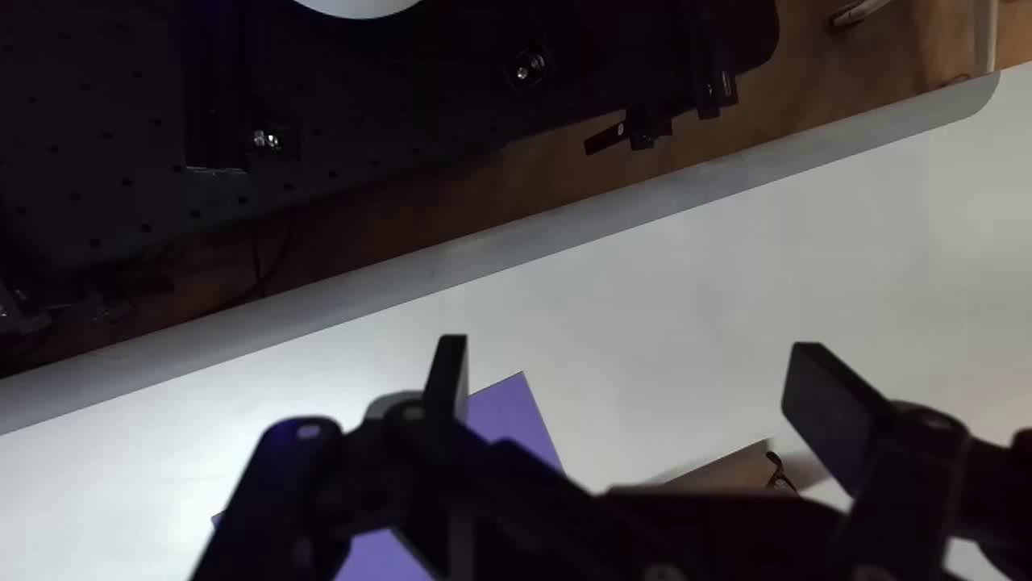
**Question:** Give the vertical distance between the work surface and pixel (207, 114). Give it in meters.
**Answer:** 0.025 metres

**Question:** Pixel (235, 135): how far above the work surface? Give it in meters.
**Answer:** 0.028 metres

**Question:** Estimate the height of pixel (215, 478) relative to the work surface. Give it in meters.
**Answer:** 0.000 metres

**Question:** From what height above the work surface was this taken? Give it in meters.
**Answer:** 0.460 metres

